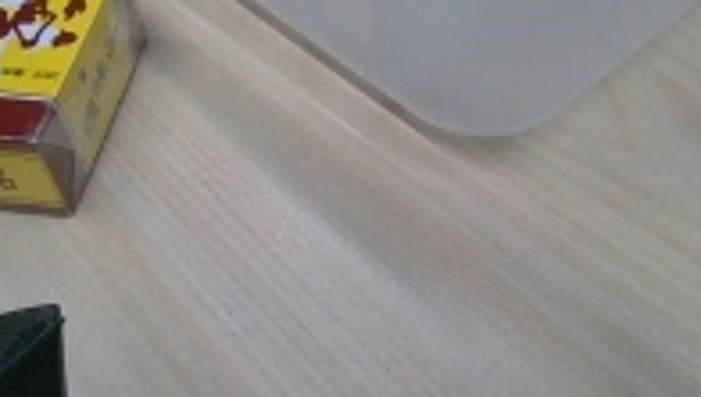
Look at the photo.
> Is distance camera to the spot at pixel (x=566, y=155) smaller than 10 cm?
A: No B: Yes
A: No
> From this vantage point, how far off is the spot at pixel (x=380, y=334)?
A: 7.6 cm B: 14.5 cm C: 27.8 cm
B: 14.5 cm
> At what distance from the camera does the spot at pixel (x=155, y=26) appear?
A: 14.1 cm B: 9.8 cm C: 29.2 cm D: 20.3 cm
D: 20.3 cm
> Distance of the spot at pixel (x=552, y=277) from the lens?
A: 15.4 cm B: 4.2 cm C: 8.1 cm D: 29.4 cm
A: 15.4 cm
